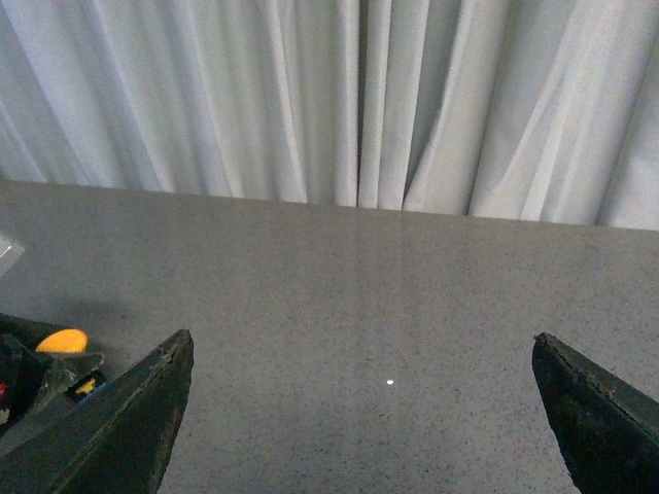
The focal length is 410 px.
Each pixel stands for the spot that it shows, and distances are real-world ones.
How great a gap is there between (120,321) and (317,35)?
1.469ft

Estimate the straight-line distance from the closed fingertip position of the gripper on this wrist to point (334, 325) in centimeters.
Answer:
35.7

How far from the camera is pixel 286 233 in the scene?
2.071 feet

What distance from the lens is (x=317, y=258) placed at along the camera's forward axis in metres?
0.57

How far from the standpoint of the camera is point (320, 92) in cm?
60.3

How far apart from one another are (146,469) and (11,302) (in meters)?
0.55

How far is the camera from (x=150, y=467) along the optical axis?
80mm

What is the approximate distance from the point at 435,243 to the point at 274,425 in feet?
1.14

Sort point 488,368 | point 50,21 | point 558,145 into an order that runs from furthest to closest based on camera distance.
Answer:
point 50,21
point 558,145
point 488,368

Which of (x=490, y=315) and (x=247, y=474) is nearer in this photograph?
(x=247, y=474)

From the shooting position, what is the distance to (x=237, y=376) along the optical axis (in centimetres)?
39.8

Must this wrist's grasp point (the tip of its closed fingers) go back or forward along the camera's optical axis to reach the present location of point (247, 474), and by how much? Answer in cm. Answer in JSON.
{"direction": "forward", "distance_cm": 21.4}

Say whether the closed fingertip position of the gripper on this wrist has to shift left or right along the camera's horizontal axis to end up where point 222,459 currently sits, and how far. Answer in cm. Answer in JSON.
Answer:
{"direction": "left", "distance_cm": 9.3}

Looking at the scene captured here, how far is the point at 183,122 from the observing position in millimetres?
690

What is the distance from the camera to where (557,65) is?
0.47 m

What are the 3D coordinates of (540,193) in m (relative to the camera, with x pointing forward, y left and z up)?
(0.580, -0.299, 0.082)

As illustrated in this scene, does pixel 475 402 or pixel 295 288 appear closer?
pixel 475 402

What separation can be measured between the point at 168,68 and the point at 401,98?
0.37 meters

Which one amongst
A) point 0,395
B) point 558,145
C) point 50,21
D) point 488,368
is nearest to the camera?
point 0,395

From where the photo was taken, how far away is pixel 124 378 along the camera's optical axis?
7.9 cm

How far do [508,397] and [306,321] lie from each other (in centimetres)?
21.6

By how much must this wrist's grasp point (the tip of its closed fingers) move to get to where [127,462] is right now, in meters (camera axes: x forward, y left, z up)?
(-0.028, 0.044, -0.015)

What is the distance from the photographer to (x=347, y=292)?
1.643 ft

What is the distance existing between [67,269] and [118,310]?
0.459 feet

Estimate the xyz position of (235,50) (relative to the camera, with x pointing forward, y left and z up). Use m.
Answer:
(0.605, 0.140, 0.299)

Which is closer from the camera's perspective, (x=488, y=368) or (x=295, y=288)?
(x=488, y=368)

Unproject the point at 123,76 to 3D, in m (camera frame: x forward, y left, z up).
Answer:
(0.640, 0.325, 0.276)
